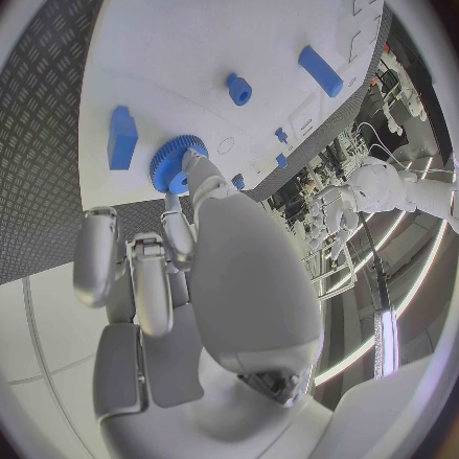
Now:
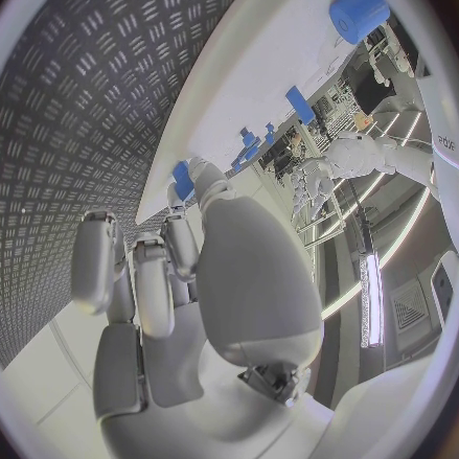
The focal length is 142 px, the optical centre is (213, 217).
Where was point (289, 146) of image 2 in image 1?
[301, 192]
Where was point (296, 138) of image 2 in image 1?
[309, 185]
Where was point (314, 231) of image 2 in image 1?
[321, 285]
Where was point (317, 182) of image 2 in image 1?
[338, 215]
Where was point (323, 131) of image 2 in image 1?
[339, 173]
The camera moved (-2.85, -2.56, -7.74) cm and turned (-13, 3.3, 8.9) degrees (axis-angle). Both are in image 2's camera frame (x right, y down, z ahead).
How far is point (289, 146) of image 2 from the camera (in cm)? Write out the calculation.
Same point in image 1: (301, 192)
Lens distortion: too large to triangulate
Depth ≈ 158.5 cm
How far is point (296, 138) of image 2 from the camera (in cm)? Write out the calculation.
Same point in image 1: (309, 185)
Lens distortion: too large to triangulate
Depth ≈ 160.9 cm
